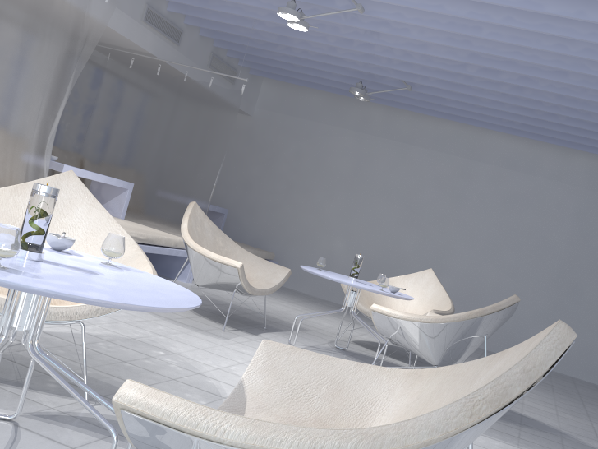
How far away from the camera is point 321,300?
8.84 m

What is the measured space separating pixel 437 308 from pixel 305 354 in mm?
4067

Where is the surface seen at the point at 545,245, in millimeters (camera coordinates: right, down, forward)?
(2865, 243, 8322)

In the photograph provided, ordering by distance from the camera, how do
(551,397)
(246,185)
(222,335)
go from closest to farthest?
1. (222,335)
2. (551,397)
3. (246,185)

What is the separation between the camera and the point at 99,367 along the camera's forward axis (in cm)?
309

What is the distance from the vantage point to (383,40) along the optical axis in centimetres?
614

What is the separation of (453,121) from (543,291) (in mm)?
2306

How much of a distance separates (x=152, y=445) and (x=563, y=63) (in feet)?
16.0

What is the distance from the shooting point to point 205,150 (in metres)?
6.95

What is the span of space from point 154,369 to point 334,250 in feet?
19.5

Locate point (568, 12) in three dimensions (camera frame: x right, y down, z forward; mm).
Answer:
(1625, -1275, 4334)

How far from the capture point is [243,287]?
4.83m

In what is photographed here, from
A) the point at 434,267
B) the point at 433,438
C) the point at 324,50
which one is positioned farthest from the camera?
the point at 434,267

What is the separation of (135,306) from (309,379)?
1.82ft

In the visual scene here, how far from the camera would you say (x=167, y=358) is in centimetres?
358

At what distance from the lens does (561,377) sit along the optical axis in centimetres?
774

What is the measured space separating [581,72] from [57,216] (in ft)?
13.0

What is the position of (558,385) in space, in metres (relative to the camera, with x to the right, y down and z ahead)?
(2.52, 1.56, 6.91)

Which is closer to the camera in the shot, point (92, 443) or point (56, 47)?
point (92, 443)

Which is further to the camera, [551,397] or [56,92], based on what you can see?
[551,397]

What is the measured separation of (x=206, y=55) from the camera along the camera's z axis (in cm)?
815

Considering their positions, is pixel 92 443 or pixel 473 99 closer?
pixel 92 443

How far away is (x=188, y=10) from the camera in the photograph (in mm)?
7152
